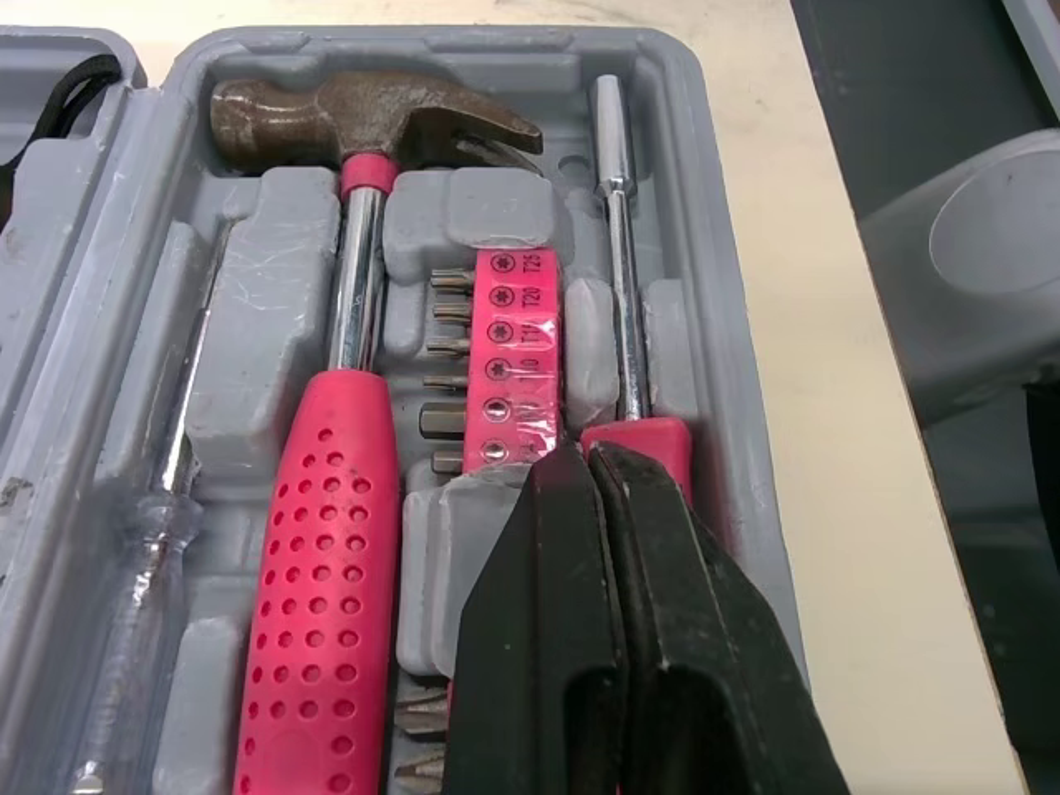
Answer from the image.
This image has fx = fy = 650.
Q: How wide does the hand have to open to take the pink bit strip?
A: 1.6 cm
Q: In the actual world, the pink bit strip is how far from the hammer?
A: 3.6 cm
Q: What's the range from the camera to the hammer?
A: 10.5 cm
